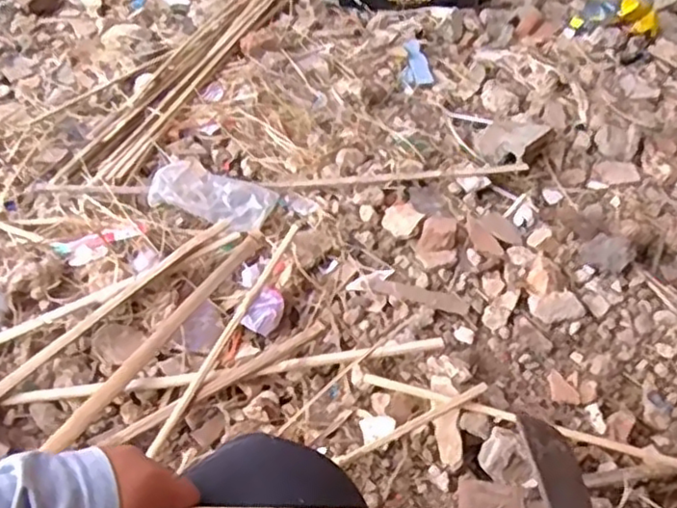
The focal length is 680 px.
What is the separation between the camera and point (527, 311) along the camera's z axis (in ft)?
3.648

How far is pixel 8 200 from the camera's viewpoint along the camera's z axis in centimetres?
115.6

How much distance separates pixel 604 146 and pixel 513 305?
53.6 centimetres

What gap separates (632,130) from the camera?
4.942 ft

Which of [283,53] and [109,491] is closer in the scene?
[109,491]

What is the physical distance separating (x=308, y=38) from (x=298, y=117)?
36.0 centimetres

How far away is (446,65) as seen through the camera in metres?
1.663

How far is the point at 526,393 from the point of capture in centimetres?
103.3

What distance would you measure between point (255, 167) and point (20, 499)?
39.38 inches

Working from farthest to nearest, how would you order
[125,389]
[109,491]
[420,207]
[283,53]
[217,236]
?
[283,53] → [420,207] → [217,236] → [125,389] → [109,491]

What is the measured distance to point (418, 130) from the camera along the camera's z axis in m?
1.457

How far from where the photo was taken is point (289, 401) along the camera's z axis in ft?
3.138

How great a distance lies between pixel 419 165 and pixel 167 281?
556 millimetres

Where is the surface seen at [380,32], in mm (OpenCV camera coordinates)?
(98, -536, 1738)

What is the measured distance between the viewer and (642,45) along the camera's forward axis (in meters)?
1.757

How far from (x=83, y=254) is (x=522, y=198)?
79.3 cm

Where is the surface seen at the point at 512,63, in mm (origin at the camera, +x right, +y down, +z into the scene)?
(396, -433, 1658)

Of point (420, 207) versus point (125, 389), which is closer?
point (125, 389)

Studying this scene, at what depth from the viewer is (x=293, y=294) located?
1076 millimetres

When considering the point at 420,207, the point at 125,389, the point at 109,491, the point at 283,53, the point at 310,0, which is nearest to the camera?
the point at 109,491

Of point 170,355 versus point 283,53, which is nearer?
point 170,355

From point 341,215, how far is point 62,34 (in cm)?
88.1

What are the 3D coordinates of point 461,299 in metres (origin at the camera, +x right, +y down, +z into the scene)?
(0.196, 0.076, 1.113)
